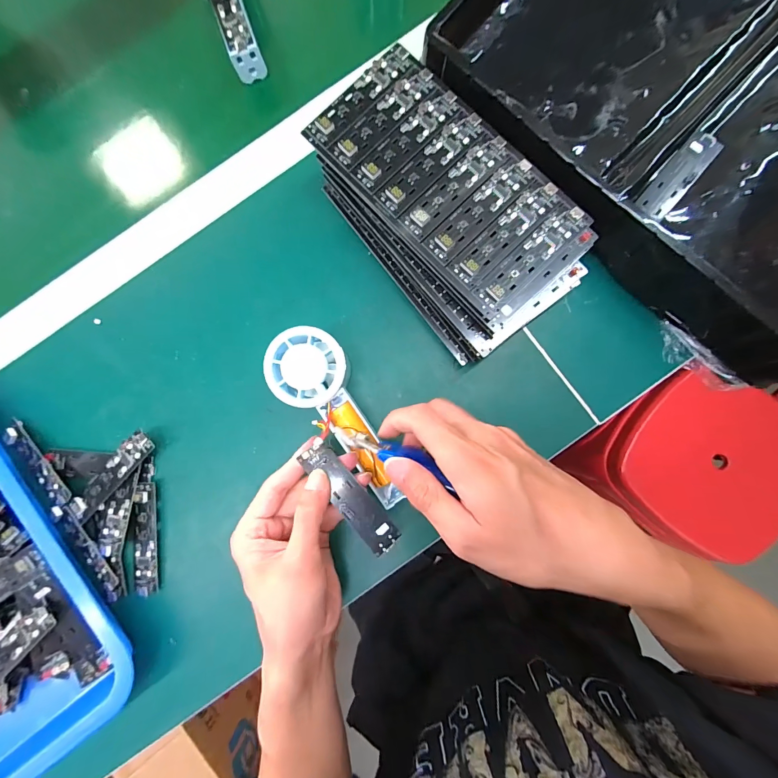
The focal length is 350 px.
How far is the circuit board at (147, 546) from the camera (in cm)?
30.4
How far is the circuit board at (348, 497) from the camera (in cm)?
25.6
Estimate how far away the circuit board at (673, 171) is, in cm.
26.9
